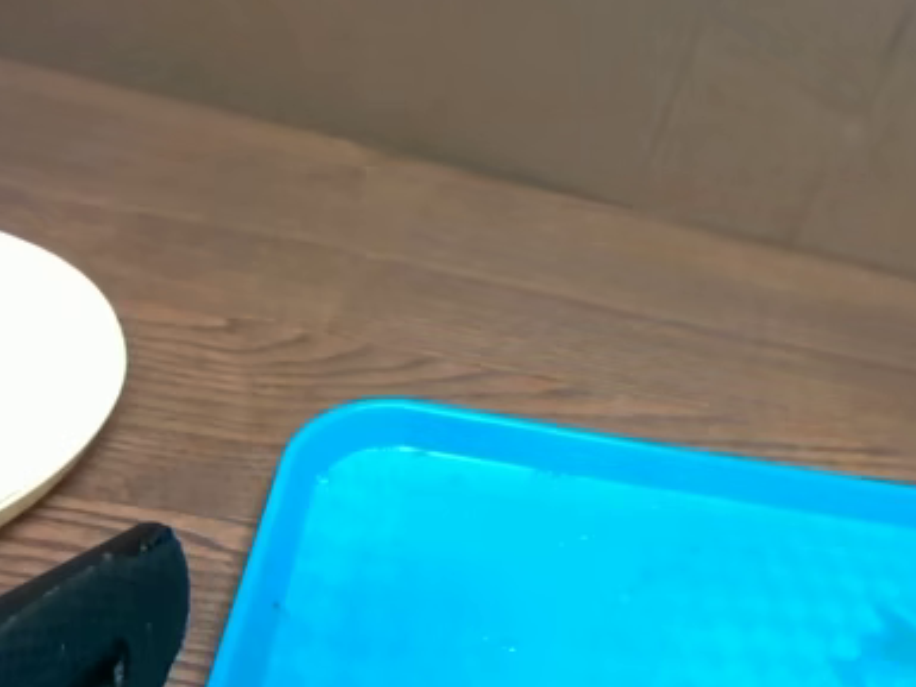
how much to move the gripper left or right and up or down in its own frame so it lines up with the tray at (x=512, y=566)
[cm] You'd move 1.8 cm to the left and 15.1 cm down.
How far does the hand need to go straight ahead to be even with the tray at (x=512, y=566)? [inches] About 5.8 in.
